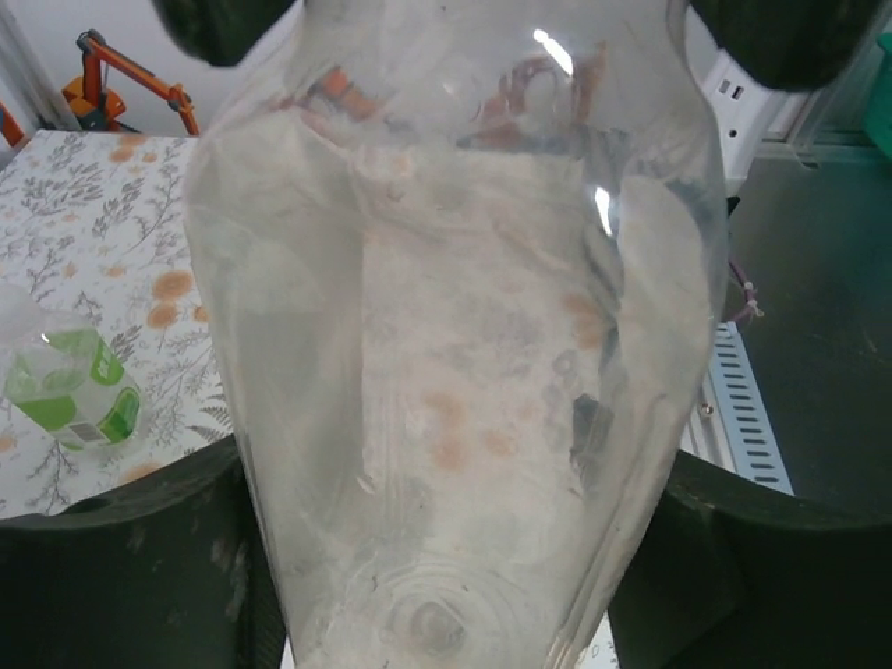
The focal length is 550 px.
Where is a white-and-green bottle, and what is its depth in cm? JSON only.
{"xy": [66, 379], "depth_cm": 35.8}
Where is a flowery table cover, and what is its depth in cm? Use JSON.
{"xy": [91, 201], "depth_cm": 62.7}
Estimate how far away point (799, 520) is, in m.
0.067
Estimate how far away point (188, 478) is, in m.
0.087
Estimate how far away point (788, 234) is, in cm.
60.9
